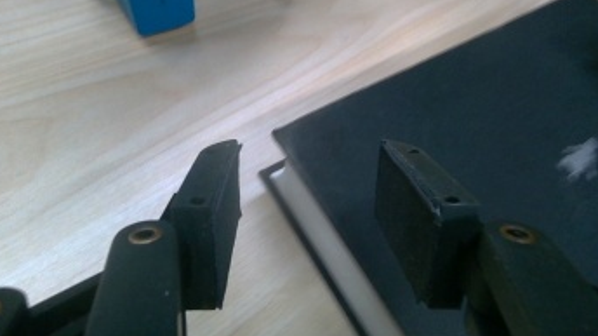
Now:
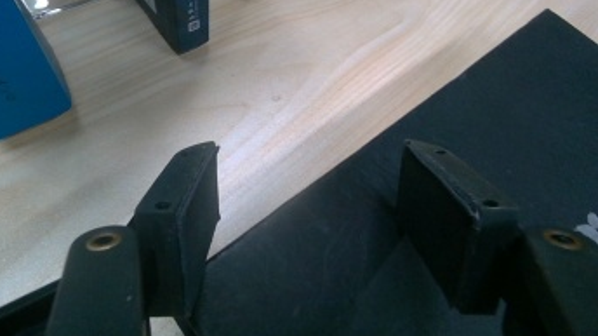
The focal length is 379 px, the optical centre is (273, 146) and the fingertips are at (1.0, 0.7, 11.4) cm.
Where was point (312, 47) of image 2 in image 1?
[377, 3]
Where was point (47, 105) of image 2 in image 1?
[181, 14]
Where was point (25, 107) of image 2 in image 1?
[168, 12]
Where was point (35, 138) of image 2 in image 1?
[166, 40]
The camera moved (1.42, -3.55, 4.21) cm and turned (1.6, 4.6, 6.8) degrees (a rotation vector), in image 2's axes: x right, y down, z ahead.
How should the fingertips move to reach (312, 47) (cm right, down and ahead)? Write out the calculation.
In image 1: (377, 3)
Lens distortion: small
Corrected for the turn = (377, 3) rotated by (-1.6, -4.6, -6.8) degrees = (328, 8)
Parallax in y = 8 - 47 = -39 px
Pixels from centre = 8 - 146 = -138 px
Depth = (focal length * move down - pixels from centre * move ahead) / parallax = (379 * (-3.55) - (-138) * 4.21) / (-39) = (-1345.45 - (-580.98)) / (-39) = -764.47 / (-39) = 19.6 cm
Right of the camera = (x - centre x) * depth / focal length = (312 - 273) * 19.6 / 379 = 2.0 cm
Down from the camera = (y - centre y) * depth / focal length = (47 - 146) * 19.6 / 379 = -5.1 cm
Offset = (right, down, depth) - fingertips = (2.0, -5.1, 19.6) - (1.0, 0.7, 11.4) = (1.0, -5.8, 8.2) cm
Between the fingers? no
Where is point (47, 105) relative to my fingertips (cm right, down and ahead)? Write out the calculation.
In image 1: (181, 14)
Lens distortion: small
Corrected for the turn = (181, 14) rotated by (-1.6, -4.6, -6.8) degrees = (134, 36)
Parallax in x = 134 - 47 = 87 px
Pixels from centre = 134 - 273 = -139 px
Depth = (focal length * move right - pixels from centre * move ahead) / parallax = (379 * 1.42 - (-139) * 4.21) / 87 = (538.18 - (-585.19)) / 87 = 1123.37 / 87 = 12.9 cm
Right of the camera = (x - centre x) * depth / focal length = (47 - 273) * 12.9 / 379 = -7.7 cm
Down from the camera = (y - centre y) * depth / focal length = (105 - 146) * 12.9 / 379 = -1.4 cm
Offset = (right, down, depth) - fingertips = (-7.7, -1.4, 12.9) - (1.0, 0.7, 11.4) = (-8.7, -2.1, 1.5) cm
Between the fingers? no
